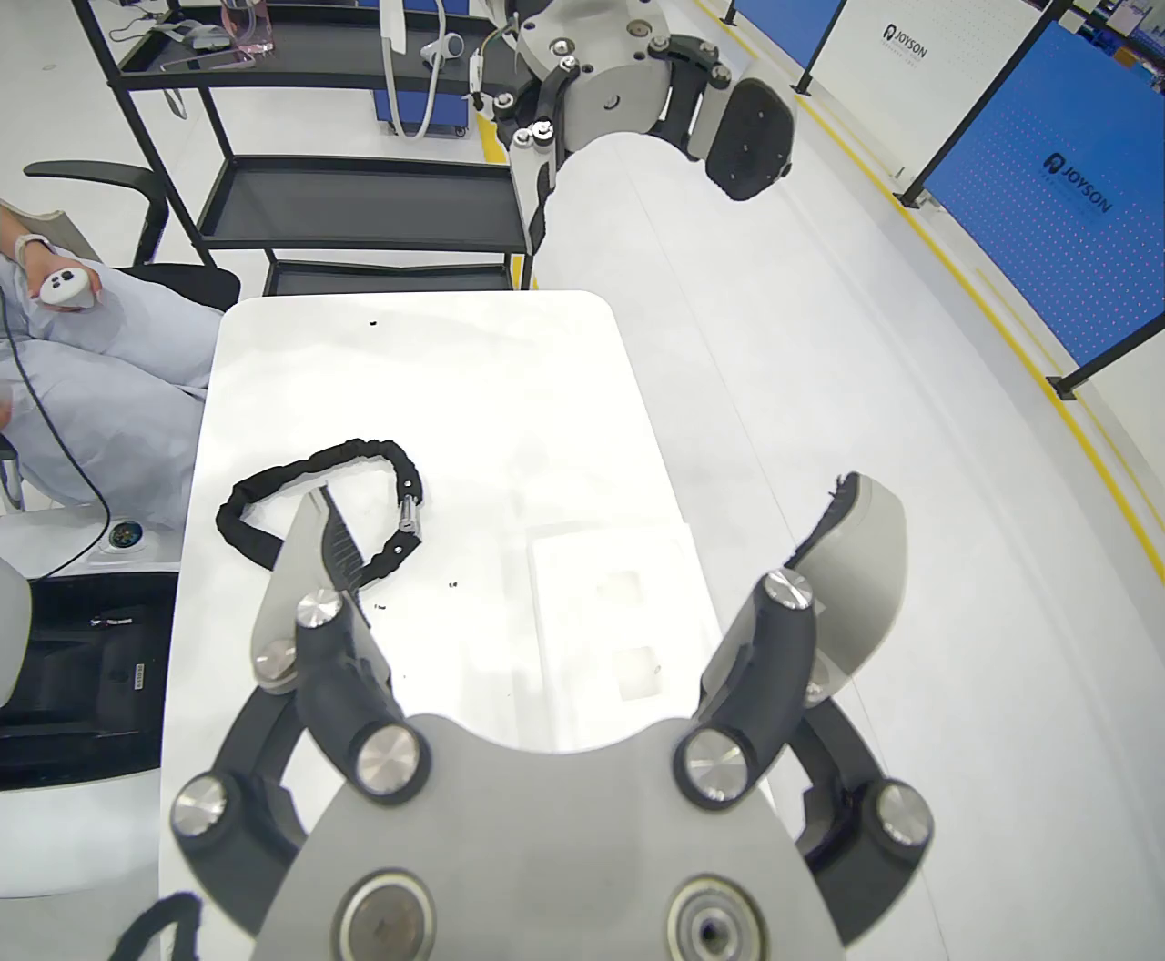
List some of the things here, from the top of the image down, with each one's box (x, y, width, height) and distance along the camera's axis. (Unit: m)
blue partition panel: [737, 0, 104, 67]; 3.040 m
clear pink bottle: [221, 0, 53, 56]; 0.757 m
black rolling cart: [72, 0, 455, 295]; 1.010 m
white partition panel: [813, 0, 230, 176]; 2.285 m
black office chair: [0, 160, 240, 351]; 0.804 m

